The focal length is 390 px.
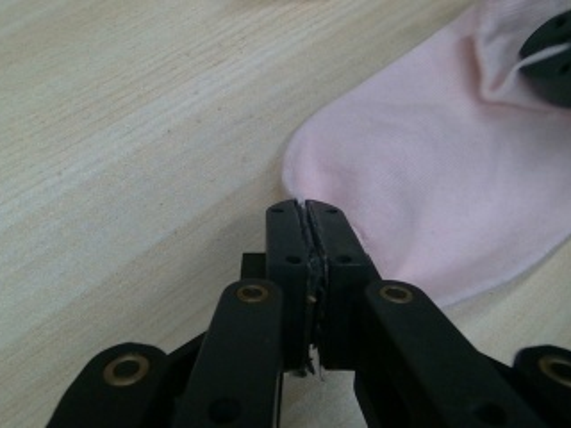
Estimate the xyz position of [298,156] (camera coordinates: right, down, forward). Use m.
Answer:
(0.004, -0.017, 0.112)

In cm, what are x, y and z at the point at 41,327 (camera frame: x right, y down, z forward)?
(-6.4, 3.0, 9.9)

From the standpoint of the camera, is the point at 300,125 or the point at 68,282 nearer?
the point at 68,282

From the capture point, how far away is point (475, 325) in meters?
0.116

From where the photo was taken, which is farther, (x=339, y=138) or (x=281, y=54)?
(x=281, y=54)

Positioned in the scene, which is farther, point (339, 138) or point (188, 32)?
point (188, 32)

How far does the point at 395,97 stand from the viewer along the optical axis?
0.130 meters

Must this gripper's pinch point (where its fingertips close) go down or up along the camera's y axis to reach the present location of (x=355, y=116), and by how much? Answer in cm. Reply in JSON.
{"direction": "up", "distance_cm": 3.6}

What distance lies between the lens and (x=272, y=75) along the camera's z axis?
0.130 meters

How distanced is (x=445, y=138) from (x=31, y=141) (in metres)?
0.122

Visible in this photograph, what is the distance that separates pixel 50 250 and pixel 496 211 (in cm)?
12.5

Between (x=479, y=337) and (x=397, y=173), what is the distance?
0.184ft

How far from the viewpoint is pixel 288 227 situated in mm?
87

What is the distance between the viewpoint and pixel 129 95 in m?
0.120

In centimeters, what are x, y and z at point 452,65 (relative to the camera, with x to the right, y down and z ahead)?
(5.7, -5.1, 13.5)

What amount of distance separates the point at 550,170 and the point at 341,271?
89 mm

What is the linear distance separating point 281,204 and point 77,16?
9.7 cm

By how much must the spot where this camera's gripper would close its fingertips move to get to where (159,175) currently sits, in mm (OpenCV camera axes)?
(-42, -19, 1)

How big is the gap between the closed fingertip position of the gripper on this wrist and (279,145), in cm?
3.1

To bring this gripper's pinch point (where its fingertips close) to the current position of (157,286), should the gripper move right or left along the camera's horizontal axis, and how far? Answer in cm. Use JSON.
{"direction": "left", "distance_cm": 4.0}

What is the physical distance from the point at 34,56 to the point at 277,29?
0.080m

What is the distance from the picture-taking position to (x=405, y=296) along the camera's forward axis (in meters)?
0.070

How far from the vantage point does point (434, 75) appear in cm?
13.8

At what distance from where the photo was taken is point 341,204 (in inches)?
4.02

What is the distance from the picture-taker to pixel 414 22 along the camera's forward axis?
14.5cm
